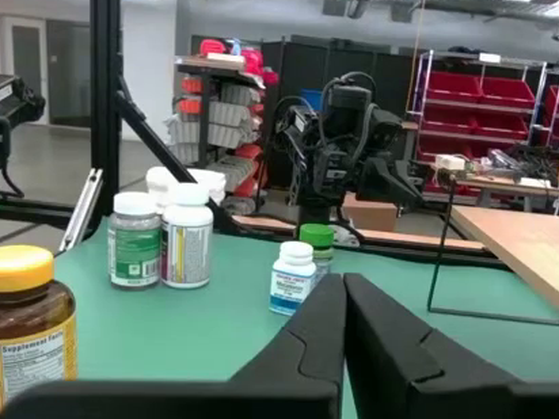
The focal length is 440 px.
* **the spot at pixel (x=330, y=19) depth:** 4.71 meters
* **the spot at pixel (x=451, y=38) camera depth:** 4.56 meters
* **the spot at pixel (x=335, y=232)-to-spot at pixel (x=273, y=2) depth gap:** 3.96 meters
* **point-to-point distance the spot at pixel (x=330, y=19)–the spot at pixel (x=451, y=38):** 1.30 meters
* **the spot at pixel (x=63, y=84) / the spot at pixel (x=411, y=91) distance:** 3.37 meters
